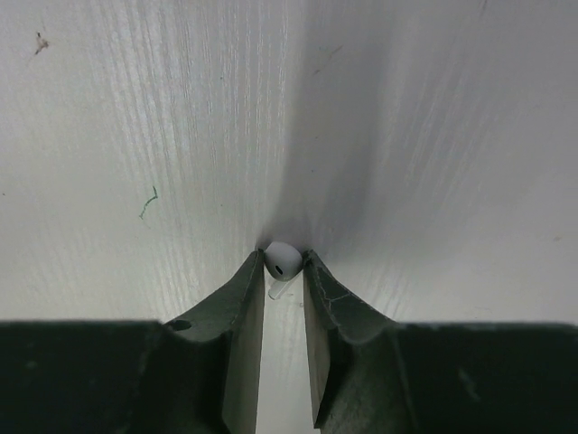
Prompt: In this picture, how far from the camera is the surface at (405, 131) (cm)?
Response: I'd say 11.6 cm.

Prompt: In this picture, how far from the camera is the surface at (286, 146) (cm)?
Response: I'd say 12.0 cm.

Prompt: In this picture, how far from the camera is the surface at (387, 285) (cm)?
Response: I'd say 16.0 cm.

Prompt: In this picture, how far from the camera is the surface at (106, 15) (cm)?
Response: I'd say 9.7 cm.

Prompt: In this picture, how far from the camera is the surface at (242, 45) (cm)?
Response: I'd say 10.1 cm.

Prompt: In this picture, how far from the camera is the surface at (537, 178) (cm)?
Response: I'd say 12.6 cm.

